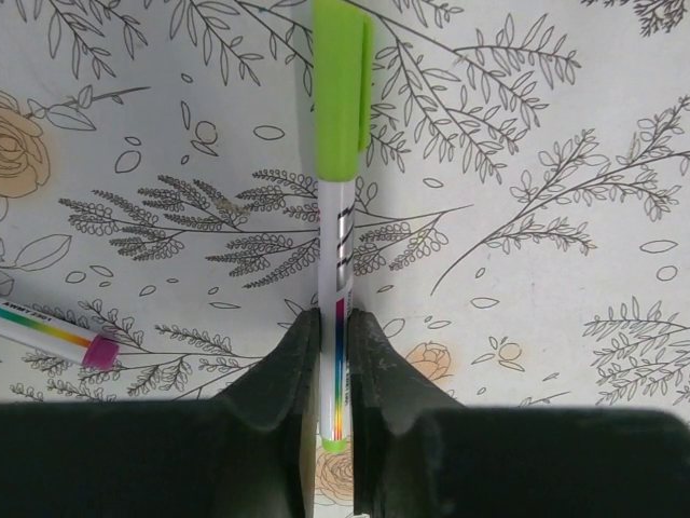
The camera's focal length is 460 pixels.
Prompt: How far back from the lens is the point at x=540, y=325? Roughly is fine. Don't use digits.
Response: one hundred fifty-four millimetres

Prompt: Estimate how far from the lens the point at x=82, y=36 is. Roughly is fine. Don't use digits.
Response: one hundred twelve millimetres

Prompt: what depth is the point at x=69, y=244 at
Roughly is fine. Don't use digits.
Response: one hundred thirty-six millimetres

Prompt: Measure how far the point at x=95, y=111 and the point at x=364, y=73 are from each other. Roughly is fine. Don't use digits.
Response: seventy millimetres

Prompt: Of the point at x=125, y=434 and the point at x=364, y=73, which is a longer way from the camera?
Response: the point at x=364, y=73

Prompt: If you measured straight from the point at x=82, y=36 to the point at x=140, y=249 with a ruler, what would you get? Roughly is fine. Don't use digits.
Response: fifty-seven millimetres

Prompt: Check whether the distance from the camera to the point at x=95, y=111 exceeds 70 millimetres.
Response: yes

